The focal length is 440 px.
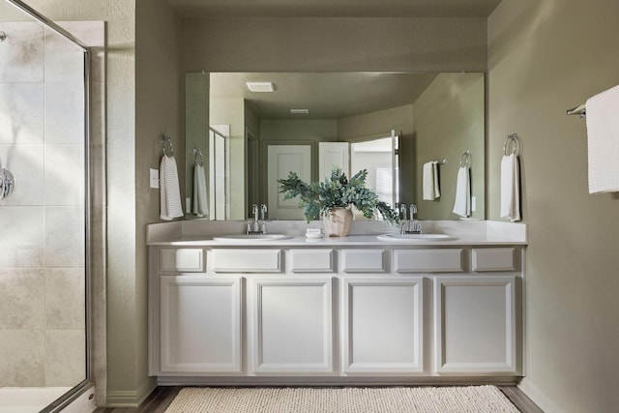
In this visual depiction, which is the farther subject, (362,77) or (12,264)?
(362,77)

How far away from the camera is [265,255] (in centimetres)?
241

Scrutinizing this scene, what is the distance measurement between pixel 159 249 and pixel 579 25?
2.30 m

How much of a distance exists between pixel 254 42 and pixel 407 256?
1.71 metres

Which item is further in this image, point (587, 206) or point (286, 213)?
point (286, 213)

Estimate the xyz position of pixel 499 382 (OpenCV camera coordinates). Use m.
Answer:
(1.08, 1.00, 2.49)

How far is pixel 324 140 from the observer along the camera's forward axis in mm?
2953

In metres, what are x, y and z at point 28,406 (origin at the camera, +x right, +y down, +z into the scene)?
(-1.32, 0.94, 2.06)

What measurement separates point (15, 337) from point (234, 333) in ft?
3.43

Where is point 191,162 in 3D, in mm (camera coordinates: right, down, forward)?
(-786, -298, 2934)

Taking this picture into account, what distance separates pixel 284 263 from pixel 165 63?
141 cm

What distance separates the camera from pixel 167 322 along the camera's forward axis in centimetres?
242

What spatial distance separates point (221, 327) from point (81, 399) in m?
0.75

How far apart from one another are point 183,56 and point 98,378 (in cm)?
201

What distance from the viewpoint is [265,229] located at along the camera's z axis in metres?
2.94

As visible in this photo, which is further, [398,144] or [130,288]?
[398,144]

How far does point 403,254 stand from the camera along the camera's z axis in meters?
2.40

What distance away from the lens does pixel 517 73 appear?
97.0 inches

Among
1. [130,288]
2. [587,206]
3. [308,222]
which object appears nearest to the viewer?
[587,206]

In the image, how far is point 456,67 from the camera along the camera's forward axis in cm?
290

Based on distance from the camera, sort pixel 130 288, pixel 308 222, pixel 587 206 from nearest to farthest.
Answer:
pixel 587 206, pixel 130 288, pixel 308 222

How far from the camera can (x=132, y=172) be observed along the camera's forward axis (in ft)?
7.40

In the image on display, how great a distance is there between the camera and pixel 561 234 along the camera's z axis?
6.75 ft
